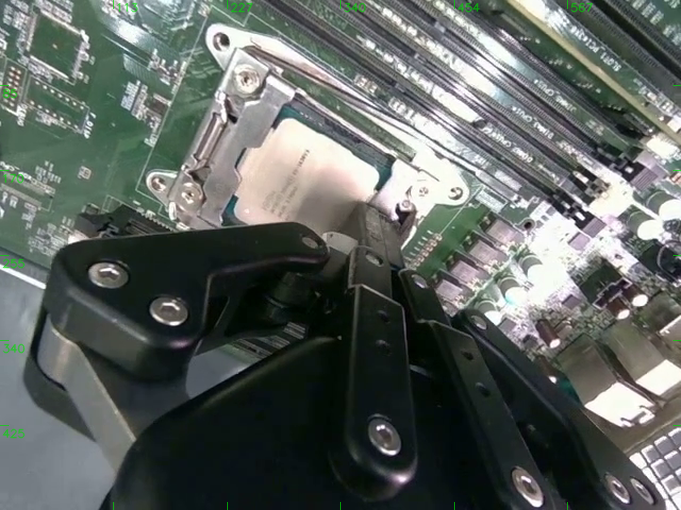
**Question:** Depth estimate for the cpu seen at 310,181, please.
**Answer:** Around 0.147 metres

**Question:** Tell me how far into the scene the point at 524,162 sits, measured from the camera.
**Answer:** Around 0.149 metres

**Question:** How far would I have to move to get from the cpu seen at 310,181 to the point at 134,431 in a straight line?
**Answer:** Around 0.101 metres

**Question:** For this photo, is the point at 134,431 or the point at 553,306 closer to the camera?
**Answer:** The point at 134,431

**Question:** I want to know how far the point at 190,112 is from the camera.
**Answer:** Around 0.144 metres

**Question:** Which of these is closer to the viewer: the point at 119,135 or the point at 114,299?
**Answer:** The point at 114,299

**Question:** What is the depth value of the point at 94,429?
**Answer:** Around 0.070 metres

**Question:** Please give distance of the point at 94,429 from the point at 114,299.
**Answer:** Around 0.022 metres

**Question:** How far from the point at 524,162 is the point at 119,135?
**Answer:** Around 0.144 metres

